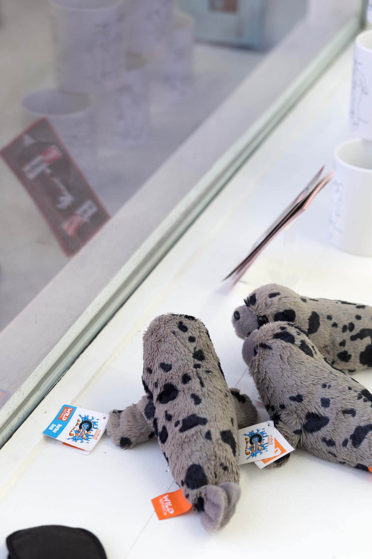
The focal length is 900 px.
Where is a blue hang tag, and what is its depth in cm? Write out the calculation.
Position in the image: (77, 427)
Edge pixels: (47, 427), (105, 427)
Apparent span = 105 - 47 = 58 px
True span ≈ 4.9 cm
Distance = focal length · true span / apparent span = 900 · 4.9 / 58 = 76.0 cm
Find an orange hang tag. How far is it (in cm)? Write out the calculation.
Position in the image: (170, 504)
Edge pixels: (154, 507), (188, 501)
Apparent span = √((188 - 154)² + (507 - 501)²) = 35 px
True span ≈ 2.7 cm
Distance = focal length · true span / apparent span = 900 · 2.7 / 35 = 69.4 cm
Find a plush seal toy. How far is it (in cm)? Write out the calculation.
Position in the image: (189, 415)
Edge pixels: (160, 316), (219, 527)
Apparent span = √((219 - 160)² + (527 - 316)²) = 219 px
True span ≈ 17.0 cm
Distance = focal length · true span / apparent span = 900 · 17.0 / 219 = 69.9 cm
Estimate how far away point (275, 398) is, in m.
0.724
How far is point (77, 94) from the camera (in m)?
0.958
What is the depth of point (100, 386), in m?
0.801
